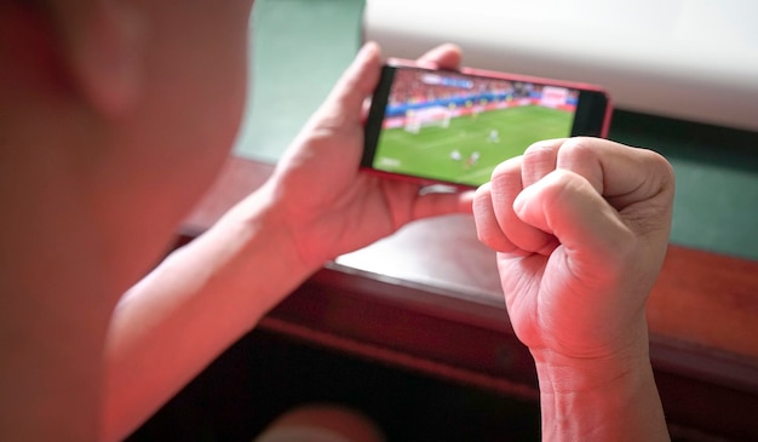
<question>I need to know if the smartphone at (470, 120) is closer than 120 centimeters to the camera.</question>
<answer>Yes.</answer>
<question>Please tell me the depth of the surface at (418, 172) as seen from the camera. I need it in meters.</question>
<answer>About 0.620 meters.</answer>
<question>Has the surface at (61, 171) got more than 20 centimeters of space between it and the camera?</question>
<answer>Yes.</answer>
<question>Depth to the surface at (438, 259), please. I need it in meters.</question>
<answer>About 0.621 meters.</answer>
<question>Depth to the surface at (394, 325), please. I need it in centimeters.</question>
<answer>About 62.9 centimeters.</answer>
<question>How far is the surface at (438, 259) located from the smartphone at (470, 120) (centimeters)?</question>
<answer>About 8.6 centimeters.</answer>
